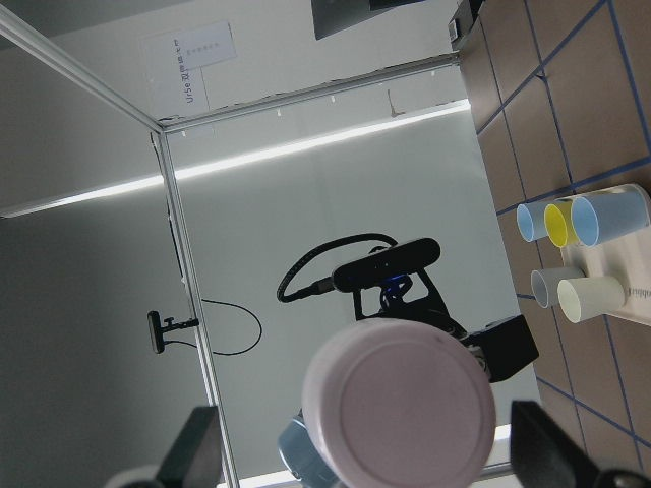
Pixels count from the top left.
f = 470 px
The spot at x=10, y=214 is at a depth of 2.56 m.
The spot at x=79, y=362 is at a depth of 2.47 m.
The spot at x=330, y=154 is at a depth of 2.31 m.
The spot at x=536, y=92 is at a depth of 0.94 m.
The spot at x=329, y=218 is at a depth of 2.29 m.
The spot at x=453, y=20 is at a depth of 1.34 m.
